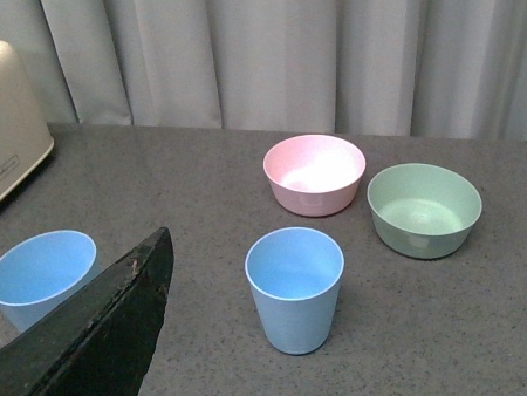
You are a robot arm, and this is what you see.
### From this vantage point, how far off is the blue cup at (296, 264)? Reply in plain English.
The camera is separated from the blue cup at (296, 264) by 41.4 centimeters.

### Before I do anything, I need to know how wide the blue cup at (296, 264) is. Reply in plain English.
The width across the blue cup at (296, 264) works out to 7.1 centimeters.

